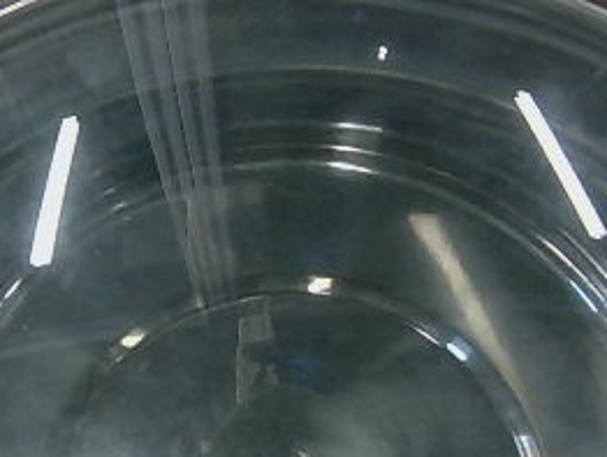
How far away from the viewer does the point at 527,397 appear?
0.824 ft

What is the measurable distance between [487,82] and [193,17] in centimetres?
5.7

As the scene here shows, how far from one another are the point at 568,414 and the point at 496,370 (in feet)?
0.06

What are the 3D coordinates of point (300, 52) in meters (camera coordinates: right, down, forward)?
(-0.001, -0.034, 0.210)

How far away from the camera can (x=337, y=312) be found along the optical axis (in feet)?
0.84

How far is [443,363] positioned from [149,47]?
4.09 inches

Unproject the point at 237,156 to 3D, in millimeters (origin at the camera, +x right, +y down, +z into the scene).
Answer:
(-14, -15, 232)

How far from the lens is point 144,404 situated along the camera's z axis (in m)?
0.26

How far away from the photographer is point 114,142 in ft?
0.73

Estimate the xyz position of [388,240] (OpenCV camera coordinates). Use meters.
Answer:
(0.019, 0.003, 0.246)

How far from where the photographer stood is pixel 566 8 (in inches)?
7.49

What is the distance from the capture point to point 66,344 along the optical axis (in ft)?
0.82

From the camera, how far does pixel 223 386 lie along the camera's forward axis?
25.6 centimetres

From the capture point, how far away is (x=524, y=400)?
0.824 ft

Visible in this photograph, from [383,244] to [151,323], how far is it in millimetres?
58

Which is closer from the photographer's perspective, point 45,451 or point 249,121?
point 249,121

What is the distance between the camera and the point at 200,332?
256 millimetres

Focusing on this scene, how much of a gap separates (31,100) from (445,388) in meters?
0.12

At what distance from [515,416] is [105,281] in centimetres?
10.1
